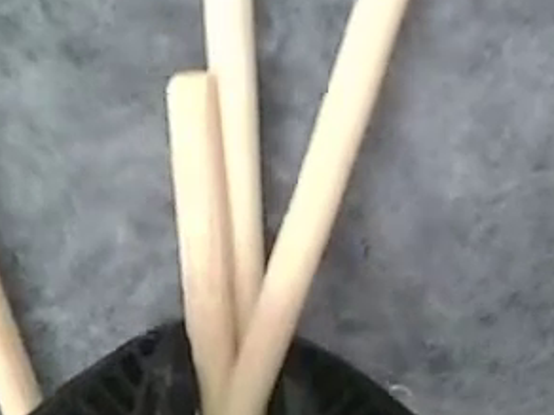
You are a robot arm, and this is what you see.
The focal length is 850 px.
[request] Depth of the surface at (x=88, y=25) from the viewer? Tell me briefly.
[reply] Around 10.7 centimeters.
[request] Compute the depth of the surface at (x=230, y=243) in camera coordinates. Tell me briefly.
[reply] The camera is 11.3 centimeters from the surface at (x=230, y=243).
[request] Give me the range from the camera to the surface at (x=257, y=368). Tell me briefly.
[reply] About 11.3 centimeters.
